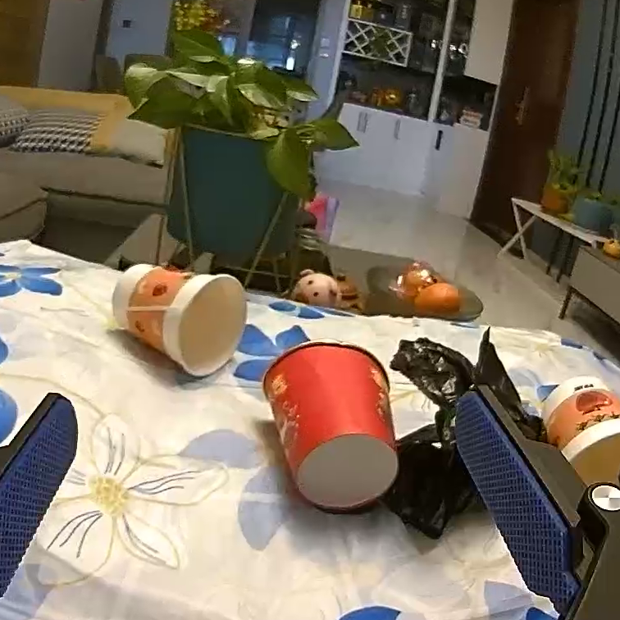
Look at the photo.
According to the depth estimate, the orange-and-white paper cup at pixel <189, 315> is 0.306 m from the camera.
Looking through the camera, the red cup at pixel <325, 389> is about 0.247 m away.
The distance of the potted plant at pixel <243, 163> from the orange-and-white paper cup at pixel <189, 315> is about 0.288 m.
